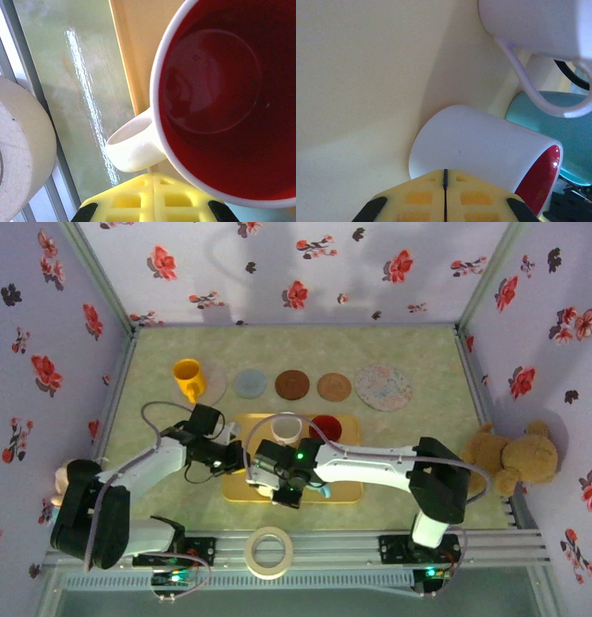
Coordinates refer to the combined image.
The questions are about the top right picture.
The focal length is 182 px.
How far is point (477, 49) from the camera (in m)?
0.151
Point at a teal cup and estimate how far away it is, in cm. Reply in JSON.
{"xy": [569, 134], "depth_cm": 16.3}
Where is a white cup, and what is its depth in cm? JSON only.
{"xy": [481, 149], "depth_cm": 11.2}
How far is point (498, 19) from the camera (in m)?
0.126
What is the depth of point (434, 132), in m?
0.134
